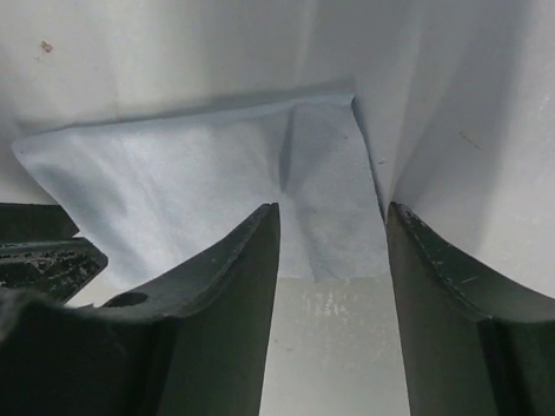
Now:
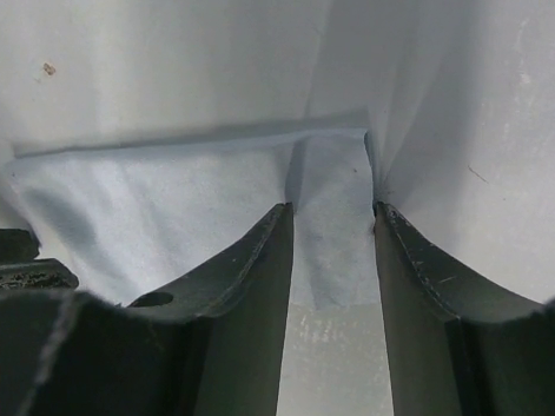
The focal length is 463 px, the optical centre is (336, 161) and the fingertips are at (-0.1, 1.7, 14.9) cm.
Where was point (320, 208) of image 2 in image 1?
[313, 179]
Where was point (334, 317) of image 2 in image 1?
[334, 290]
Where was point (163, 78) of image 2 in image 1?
[152, 51]
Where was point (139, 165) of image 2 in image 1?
[135, 140]
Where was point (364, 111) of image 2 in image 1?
[352, 77]
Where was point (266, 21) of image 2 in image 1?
out of view
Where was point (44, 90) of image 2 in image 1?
[43, 67]
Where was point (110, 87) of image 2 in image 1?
[103, 63]
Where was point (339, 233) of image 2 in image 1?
[335, 204]
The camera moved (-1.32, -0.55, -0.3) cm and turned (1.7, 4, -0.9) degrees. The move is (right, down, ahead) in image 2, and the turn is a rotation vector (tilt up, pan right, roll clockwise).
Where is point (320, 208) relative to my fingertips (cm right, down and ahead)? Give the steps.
Same point in image 1: (313, 179)
Lens distortion: small
With the camera's turn undone = (313, 179) rotated by (-1.7, -4, 0.9) degrees = (280, 192)
Disparity in x = 280 − 320 = -40 px
Pixels from centre = 280 − 336 = -56 px
Depth = (focal length × move right − pixels from centre × move ahead) / disparity = (463 × (-1.32) − (-56) × (-0.3)) / (-40) = (-611.16 − 16.8) / (-40) = -627.96 / (-40) = 15.7 cm
Right of the camera = (x − centre x) × depth / focal length = (320 − 336) × 15.7 / 463 = -0.5 cm
Down from the camera = (y − centre y) × depth / focal length = (208 − 161) × 15.7 / 463 = 1.6 cm
From the fingertips = (right, down, depth) − fingertips = (-0.5, 1.6, 15.7) − (-0.1, 1.7, 14.9) = (-0.4, -0.1, 0.8) cm
Between the fingers? maybe
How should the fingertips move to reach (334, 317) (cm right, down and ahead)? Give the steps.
Same point in image 1: (334, 290)
Lens distortion: small
With the camera's turn undone = (334, 290) rotated by (-1.7, -4, 0.9) degrees = (299, 305)
Disparity in x = 299 − 334 = -35 px
Pixels from centre = 299 − 336 = -37 px
Depth = (focal length × move right − pixels from centre × move ahead) / disparity = (463 × (-1.32) − (-37) × (-0.3)) / (-35) = (-611.16 − 11.1) / (-35) = -622.26 / (-35) = 17.8 cm
Right of the camera = (x − centre x) × depth / focal length = (334 − 336) × 17.8 / 463 = -0.1 cm
Down from the camera = (y − centre y) × depth / focal length = (317 − 161) × 17.8 / 463 = 6.0 cm
From the fingertips = (right, down, depth) − fingertips = (-0.1, 6.0, 17.8) − (-0.1, 1.7, 14.9) = (0.0, 4.3, 2.9) cm
Between the fingers? no
